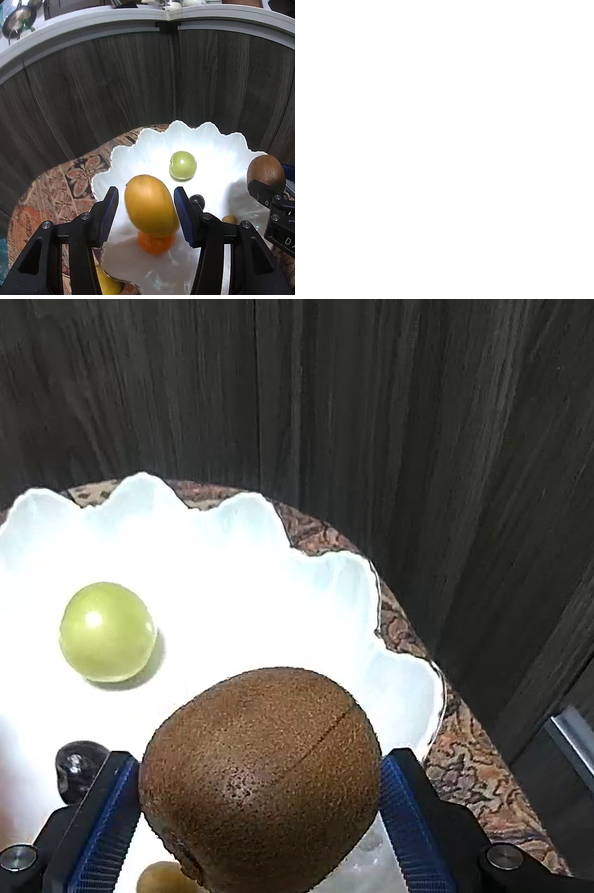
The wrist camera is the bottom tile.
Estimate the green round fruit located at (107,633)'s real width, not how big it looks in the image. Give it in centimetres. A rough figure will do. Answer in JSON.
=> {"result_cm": 5}
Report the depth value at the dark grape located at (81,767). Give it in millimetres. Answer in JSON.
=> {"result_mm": 193}
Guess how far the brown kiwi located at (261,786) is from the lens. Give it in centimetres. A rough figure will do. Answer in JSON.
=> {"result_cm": 10}
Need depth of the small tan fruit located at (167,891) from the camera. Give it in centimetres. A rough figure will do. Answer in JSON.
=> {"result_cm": 16}
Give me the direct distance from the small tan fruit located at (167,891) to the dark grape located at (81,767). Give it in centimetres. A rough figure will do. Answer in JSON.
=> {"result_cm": 6}
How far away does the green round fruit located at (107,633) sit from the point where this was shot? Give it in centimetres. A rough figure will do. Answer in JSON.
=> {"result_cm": 22}
